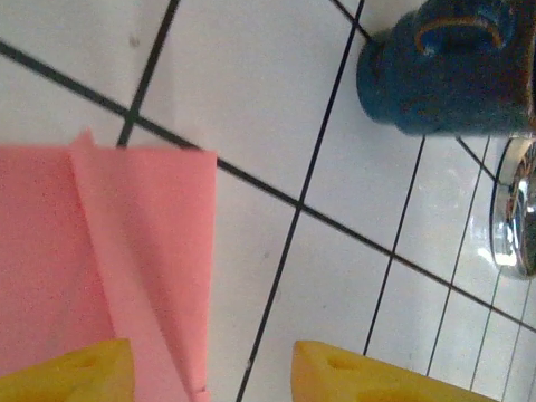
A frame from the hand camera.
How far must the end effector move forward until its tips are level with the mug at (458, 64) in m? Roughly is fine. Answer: 0.12
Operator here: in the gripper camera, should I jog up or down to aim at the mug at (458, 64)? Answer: up
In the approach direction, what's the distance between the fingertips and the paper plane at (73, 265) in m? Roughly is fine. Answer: 0.05
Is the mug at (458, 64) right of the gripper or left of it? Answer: right
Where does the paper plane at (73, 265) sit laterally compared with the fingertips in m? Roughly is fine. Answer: left by 0.05
